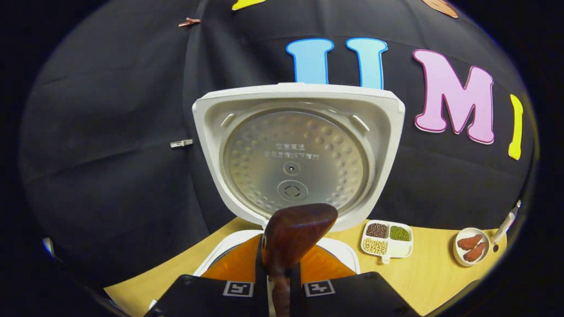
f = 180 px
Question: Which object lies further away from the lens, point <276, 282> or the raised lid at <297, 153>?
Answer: the raised lid at <297, 153>

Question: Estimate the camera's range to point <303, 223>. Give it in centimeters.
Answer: about 7.9 centimeters

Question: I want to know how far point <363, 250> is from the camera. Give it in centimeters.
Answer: about 35.4 centimeters

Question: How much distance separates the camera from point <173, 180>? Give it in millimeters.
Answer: about 644 millimeters

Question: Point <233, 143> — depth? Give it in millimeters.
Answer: about 202 millimeters

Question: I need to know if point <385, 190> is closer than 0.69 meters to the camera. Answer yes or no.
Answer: yes

